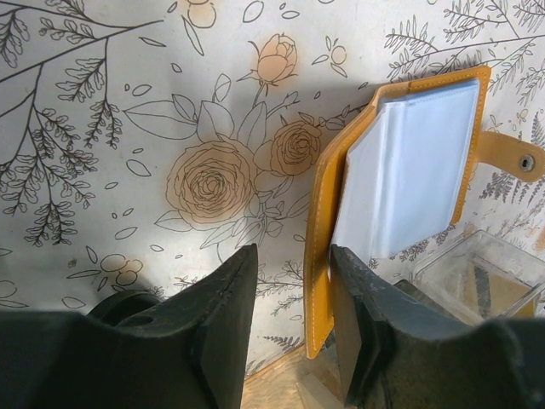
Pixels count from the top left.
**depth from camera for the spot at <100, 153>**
13 cm.

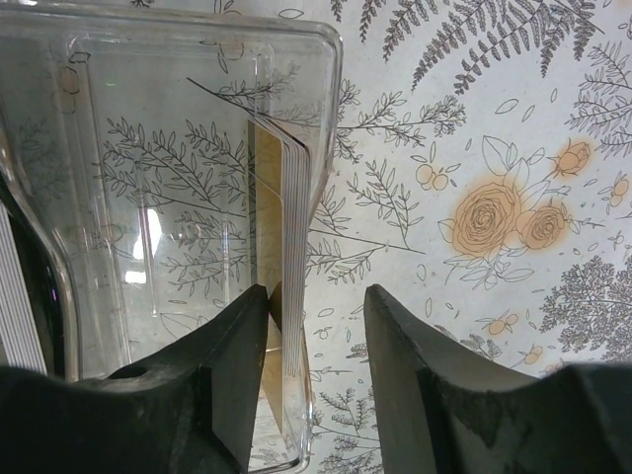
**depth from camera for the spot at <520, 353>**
28 cm.

